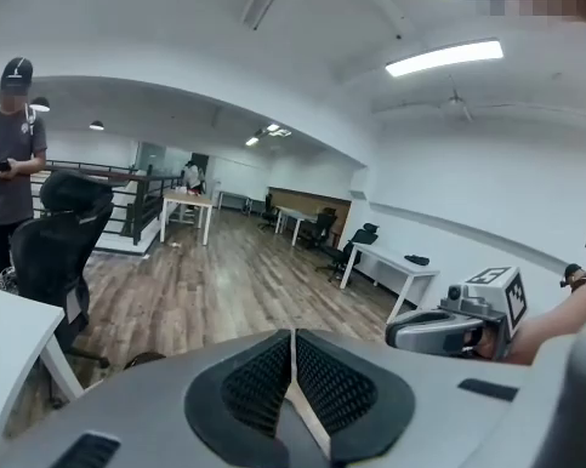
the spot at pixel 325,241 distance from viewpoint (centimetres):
440.5
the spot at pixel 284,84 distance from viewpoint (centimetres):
218.2
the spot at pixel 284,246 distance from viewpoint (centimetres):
423.5
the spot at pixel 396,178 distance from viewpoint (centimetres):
293.6
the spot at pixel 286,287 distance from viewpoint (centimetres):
232.3
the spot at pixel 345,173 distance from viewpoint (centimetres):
411.8
